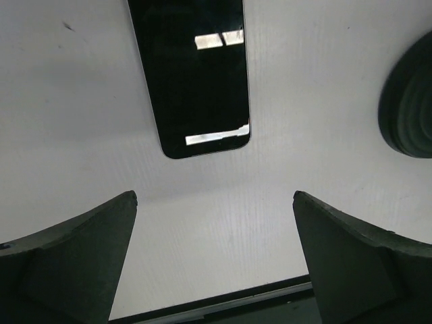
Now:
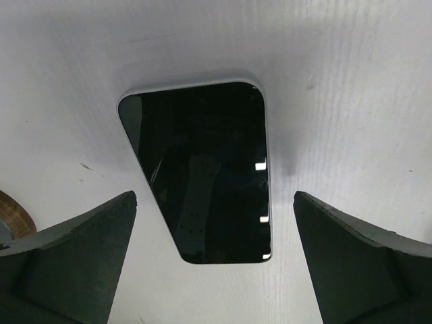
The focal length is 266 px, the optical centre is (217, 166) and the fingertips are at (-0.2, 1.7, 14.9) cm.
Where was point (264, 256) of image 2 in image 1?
[245, 128]
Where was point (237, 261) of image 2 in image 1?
[218, 149]
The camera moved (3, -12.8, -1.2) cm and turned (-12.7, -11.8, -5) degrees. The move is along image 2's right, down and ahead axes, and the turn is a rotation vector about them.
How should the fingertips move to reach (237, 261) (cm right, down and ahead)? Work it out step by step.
In image 1: (218, 149)
Lens distortion: small
With the camera's turn undone = (218, 149) rotated by (12.7, 11.8, 5) degrees = (279, 89)
Shift in y = 89 - 261 = -172 px
Pixels from centre = 89 - 166 = -77 px
Depth = (focal length * move down - pixels from centre * move ahead) / shift = (266 * (-12.8) - (-77) * (-1.2)) / (-172) = (-3404.8 - 92.4) / (-172) = -3497.2 / (-172) = 20.3 cm
Right of the camera = (x - centre x) * depth / focal length = (237 - 217) * 20.3 / 266 = 1.5 cm
Down from the camera = (y - centre y) * depth / focal length = (261 - 166) * 20.3 / 266 = 7.2 cm
From the fingertips = (right, down, depth) - fingertips = (1.5, 7.2, 20.3) - (-0.2, 1.7, 14.9) = (1.7, 5.5, 5.4) cm
Is that point where the fingertips would close? no
